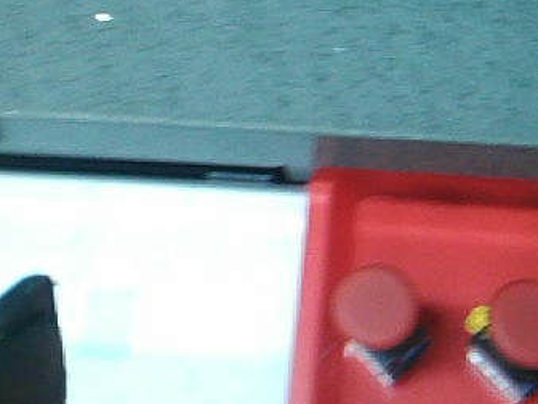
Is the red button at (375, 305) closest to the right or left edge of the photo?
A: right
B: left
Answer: A: right
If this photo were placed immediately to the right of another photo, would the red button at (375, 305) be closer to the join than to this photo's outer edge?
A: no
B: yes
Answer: A: no
